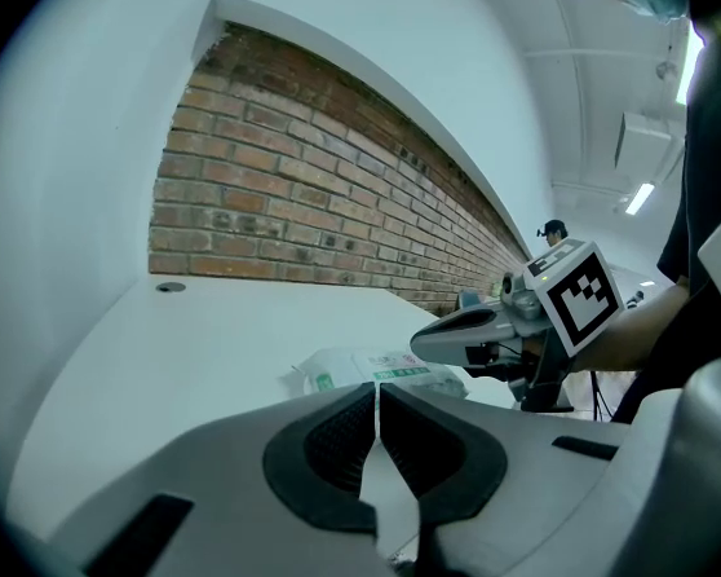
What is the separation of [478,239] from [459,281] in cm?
36.0

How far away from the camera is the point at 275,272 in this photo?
57.0 cm

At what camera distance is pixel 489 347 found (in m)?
0.139

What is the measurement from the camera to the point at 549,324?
0.105m

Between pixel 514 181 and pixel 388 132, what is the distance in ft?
3.728

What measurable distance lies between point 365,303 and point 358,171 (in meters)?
0.447

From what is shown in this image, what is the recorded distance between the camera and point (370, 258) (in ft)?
2.500

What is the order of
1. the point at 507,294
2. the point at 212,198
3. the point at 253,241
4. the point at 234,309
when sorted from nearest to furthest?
the point at 507,294
the point at 234,309
the point at 212,198
the point at 253,241

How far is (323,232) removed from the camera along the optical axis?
0.617 m

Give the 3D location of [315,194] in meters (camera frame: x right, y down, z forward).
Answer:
(-0.139, -0.287, 0.563)

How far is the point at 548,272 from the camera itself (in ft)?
0.357

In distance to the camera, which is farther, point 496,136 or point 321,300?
point 496,136

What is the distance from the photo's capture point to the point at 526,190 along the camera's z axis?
4.227 ft

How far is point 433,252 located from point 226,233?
3.001 feet

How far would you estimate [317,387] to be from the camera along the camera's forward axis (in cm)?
18.0

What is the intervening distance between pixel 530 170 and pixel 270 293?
87.89 inches

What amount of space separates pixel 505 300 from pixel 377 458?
0.207m

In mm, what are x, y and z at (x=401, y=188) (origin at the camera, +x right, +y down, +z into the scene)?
(160, -411, 733)

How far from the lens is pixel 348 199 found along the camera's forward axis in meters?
0.629

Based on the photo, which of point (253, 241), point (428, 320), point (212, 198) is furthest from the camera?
point (428, 320)

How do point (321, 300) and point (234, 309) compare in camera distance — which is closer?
point (234, 309)

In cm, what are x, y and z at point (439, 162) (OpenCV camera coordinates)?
(37.2, -61.6, 80.3)

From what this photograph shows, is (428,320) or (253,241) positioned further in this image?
(428,320)
